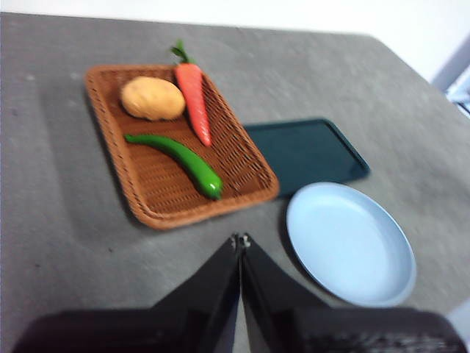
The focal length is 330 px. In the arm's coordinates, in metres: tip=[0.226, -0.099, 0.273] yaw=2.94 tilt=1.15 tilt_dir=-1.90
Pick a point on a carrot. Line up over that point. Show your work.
Carrot: pixel (194, 91)
Where the gripper would land: below the image
Error right in the image ≈ -0.021 m
Error up in the image ≈ 0.384 m
Image right, in the arm's axes = (cos(yaw), sin(yaw)) = (cos(2.94), sin(2.94)) = (-0.980, 0.200)
Image up, in the arm's axes = (-sin(yaw), cos(yaw)) = (-0.200, -0.980)
Move = error right × image right + error up × image up = -0.021 × (-0.980, 0.200) + 0.384 × (-0.200, -0.980) = (-0.056, -0.381) m
New position = tip + move = (0.226, -0.099) + (-0.056, -0.381) = (0.170, -0.480) m
Distance to move = √((-0.056)² + (-0.381)²) = 0.385 m
Lined up already (within 0.02 m)? 0.385 ≥ 0.02, so no
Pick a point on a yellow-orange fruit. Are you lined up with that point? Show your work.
Yellow-orange fruit: pixel (152, 99)
Where the gripper would land: below the image
Error right in the image ≈ -0.079 m
Error up in the image ≈ 0.342 m
Image right, in the arm's axes = (cos(yaw), sin(yaw)) = (cos(2.94), sin(2.94)) = (-0.980, 0.200)
Image up, in the arm's axes = (-sin(yaw), cos(yaw)) = (-0.200, -0.980)
Move = error right × image right + error up × image up = -0.079 × (-0.980, 0.200) + 0.342 × (-0.200, -0.980) = (0.009, -0.351) m
New position = tip + move = (0.226, -0.099) + (0.009, -0.351) = (0.235, -0.450) m
Distance to move = √(0.009² + (-0.351)²) = 0.351 m
Lined up (within 0.02 m)? 0.351 ≥ 0.02, so no
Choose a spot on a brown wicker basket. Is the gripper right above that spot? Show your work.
Brown wicker basket: pixel (242, 151)
Where the gripper would land: below the image
Error right in the image ≈ 0.059 m
Error up in the image ≈ 0.290 m
Image right, in the arm's axes = (cos(yaw), sin(yaw)) = (cos(2.94), sin(2.94)) = (-0.980, 0.200)
Image up, in the arm's axes = (-sin(yaw), cos(yaw)) = (-0.200, -0.980)
Move = error right × image right + error up × image up = 0.059 × (-0.980, 0.200) + 0.290 × (-0.200, -0.980) = (-0.116, -0.272) m
New position = tip + move = (0.226, -0.099) + (-0.116, -0.272) = (0.110, -0.371) m
Distance to move = √((-0.116)² + (-0.272)²) = 0.296 m
Lined up (within 0.02 m)? 0.296 ≥ 0.02, so no
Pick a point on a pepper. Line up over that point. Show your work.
Pepper: pixel (180, 156)
Where the gripper would land: below the image
Error right in the image ≈ -0.026 m
Error up in the image ≈ 0.269 m
Image right, in the arm's axes = (cos(yaw), sin(yaw)) = (cos(2.94), sin(2.94)) = (-0.980, 0.200)
Image up, in the arm's axes = (-sin(yaw), cos(yaw)) = (-0.200, -0.980)
Move = error right × image right + error up × image up = -0.026 × (-0.980, 0.200) + 0.269 × (-0.200, -0.980) = (-0.028, -0.269) m
New position = tip + move = (0.226, -0.099) + (-0.028, -0.269) = (0.198, -0.368) m
Distance to move = √((-0.028)² + (-0.269)²) = 0.270 m
Lined up already (within 0.02 m)? 0.270 ≥ 0.02, so no
